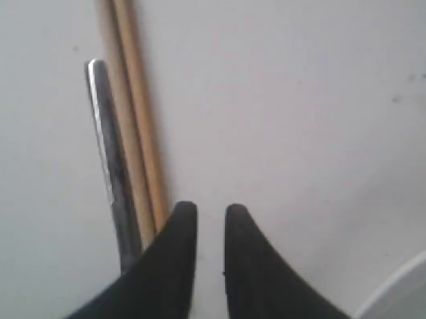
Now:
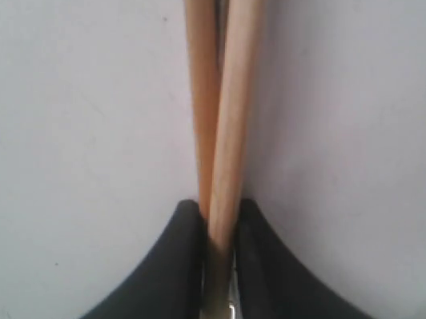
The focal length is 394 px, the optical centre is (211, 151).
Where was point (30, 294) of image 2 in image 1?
[46, 313]
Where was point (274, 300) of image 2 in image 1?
on the gripper
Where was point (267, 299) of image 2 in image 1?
on the gripper
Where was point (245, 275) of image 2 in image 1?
on the gripper
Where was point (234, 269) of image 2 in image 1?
on the gripper
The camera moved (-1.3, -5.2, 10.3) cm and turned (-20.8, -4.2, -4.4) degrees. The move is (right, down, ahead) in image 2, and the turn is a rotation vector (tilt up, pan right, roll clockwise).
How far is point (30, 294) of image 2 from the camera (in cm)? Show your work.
Same point in image 1: (46, 313)
Lens distortion: small
Corrected for the turn = (46, 313) rotated by (20.8, 4.2, 4.4) degrees = (84, 149)
Parallax in y = 149 - 294 = -145 px
Pixels from centre = 149 - 151 = -2 px
Depth = (focal length × move down - pixels from centre × move ahead) / parallax = (394 × (-5.2) - (-2) × 10.3) / (-145) = (-2048.8 - (-20.6)) / (-145) = -2028.2 / (-145) = 14.0 cm
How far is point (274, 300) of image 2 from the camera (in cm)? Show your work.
Same point in image 1: it moves with the camera, so can't triangulate
Depth by eye ≈ 7.3 cm
